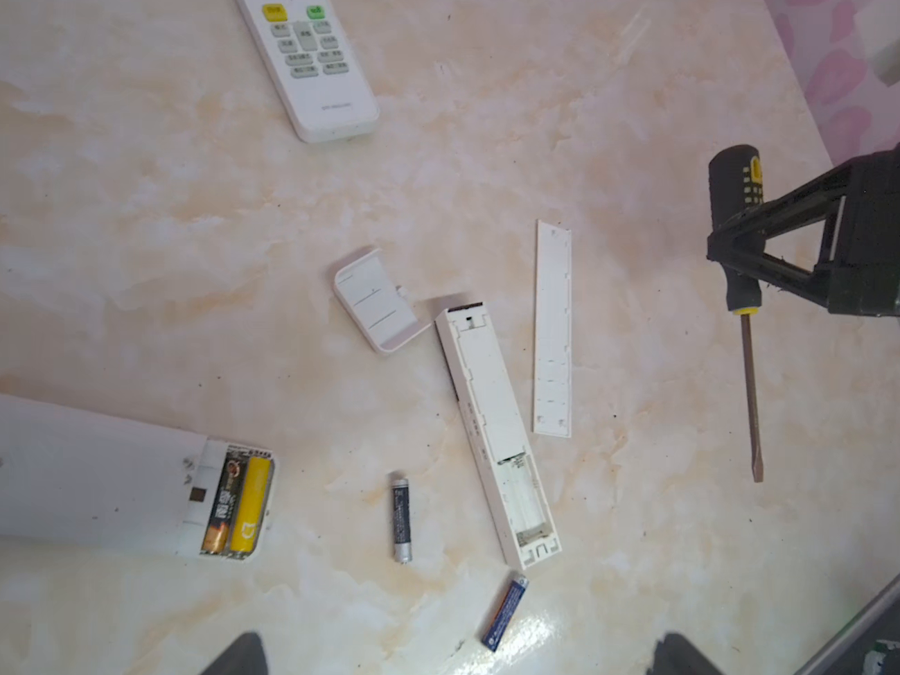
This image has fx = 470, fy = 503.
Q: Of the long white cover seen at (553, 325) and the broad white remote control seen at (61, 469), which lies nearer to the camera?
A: The broad white remote control.
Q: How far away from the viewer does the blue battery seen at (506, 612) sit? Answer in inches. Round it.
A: About 11 inches.
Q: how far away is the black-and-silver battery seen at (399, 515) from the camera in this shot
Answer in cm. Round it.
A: About 26 centimeters.
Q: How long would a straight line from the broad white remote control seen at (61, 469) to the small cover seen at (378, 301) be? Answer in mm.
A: About 174 millimeters.
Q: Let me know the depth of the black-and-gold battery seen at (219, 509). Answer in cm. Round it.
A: About 23 centimeters.
